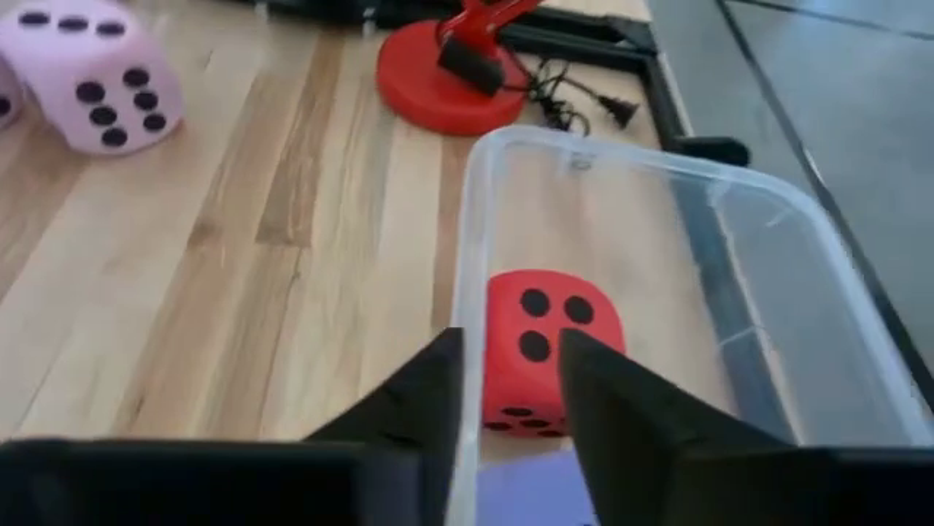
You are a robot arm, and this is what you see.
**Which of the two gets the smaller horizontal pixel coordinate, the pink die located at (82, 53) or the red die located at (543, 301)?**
the pink die

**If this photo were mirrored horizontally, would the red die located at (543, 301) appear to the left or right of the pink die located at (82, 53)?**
left

